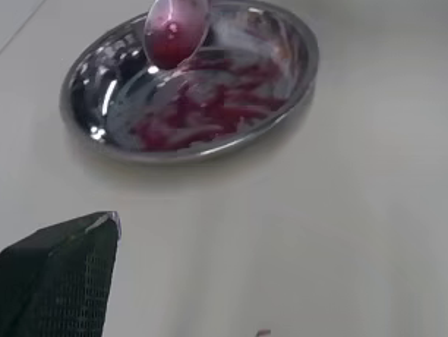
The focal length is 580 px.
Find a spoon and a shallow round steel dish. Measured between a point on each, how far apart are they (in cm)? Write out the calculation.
Spoon: pixel (177, 18), depth ~ 29.6 cm
Shallow round steel dish: pixel (201, 110), depth ~ 32.0 cm
Gap in the image plane ~ 4.6 cm
Depth gap = 32.0 - 29.6 = 2.4 cm
Distance = sqrt(gap in the image plane**2 + depth gap**2) = sqrt(4.6**2 + 2.4**2) = 5.2 cm
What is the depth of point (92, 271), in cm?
9.0
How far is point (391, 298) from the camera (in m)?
0.227
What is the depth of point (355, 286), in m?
0.233
